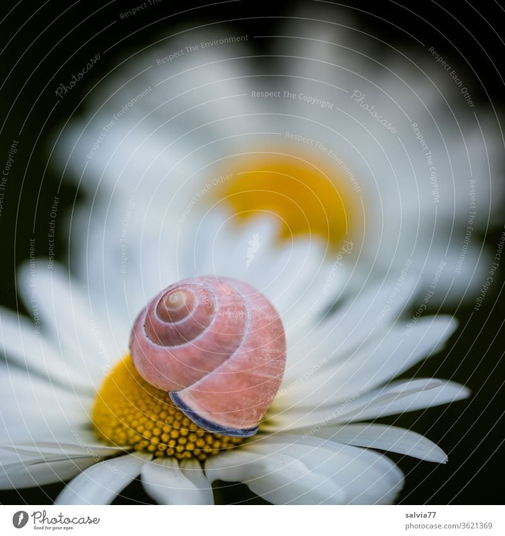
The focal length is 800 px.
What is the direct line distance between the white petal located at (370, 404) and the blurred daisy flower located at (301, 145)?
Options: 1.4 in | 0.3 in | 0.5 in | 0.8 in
1.4 in
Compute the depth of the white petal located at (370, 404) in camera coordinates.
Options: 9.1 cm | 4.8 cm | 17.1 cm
9.1 cm
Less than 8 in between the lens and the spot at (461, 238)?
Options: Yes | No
Yes
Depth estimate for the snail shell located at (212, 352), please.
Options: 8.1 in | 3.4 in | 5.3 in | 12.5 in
3.4 in
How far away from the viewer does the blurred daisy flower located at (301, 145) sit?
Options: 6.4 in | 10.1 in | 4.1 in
4.1 in
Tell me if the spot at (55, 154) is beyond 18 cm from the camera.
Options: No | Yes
No
